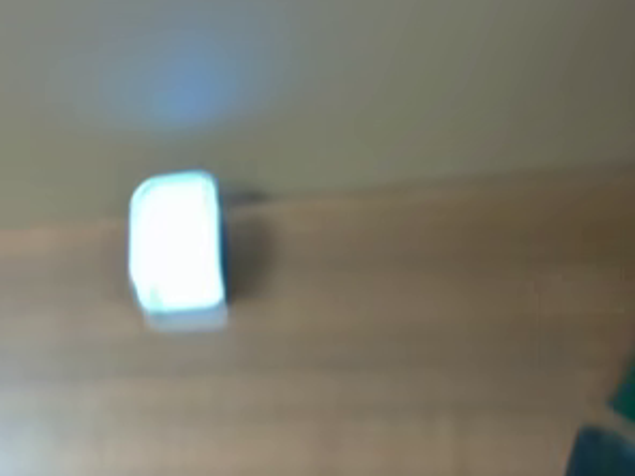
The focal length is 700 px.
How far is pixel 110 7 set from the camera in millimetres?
636

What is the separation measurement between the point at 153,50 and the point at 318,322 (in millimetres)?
318

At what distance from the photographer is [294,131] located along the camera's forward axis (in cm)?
75.4

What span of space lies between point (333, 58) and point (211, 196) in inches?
7.43

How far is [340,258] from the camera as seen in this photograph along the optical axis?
2.496 ft

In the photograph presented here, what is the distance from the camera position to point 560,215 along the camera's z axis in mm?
768

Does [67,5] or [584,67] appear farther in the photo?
[584,67]

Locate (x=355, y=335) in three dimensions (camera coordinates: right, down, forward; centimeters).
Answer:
(3.3, 9.3, 69.0)

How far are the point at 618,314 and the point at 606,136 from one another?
203mm

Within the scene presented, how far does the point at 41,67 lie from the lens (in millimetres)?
681

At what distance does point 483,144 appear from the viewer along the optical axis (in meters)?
0.775

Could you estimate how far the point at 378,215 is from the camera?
79.8 centimetres

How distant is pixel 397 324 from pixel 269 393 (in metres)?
0.141

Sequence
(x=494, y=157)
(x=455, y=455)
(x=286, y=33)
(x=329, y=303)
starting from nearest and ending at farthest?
(x=455, y=455), (x=286, y=33), (x=329, y=303), (x=494, y=157)

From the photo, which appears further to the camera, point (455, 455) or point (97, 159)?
point (97, 159)

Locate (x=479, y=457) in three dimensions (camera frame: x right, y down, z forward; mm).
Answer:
(128, 177, 594)

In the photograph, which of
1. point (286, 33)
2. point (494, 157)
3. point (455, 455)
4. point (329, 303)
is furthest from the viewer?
point (494, 157)

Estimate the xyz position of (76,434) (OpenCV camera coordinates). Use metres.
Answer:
(-0.229, 0.185, 0.643)

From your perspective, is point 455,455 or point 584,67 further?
point 584,67

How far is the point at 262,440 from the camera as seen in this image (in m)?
0.621

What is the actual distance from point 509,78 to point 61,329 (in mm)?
535

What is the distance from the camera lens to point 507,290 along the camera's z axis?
0.709m

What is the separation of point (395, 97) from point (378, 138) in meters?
0.054
